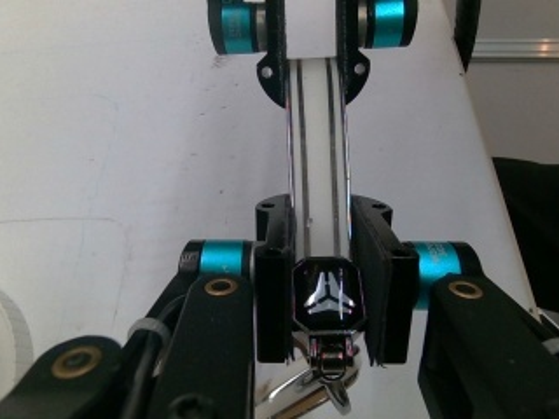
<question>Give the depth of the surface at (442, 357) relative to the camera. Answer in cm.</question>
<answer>6.8 cm</answer>
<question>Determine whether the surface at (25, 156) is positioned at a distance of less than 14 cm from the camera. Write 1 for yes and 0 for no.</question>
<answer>0</answer>
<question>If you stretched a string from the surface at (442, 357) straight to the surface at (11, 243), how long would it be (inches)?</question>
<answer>12.6 in</answer>
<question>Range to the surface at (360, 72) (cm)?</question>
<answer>9.9 cm</answer>
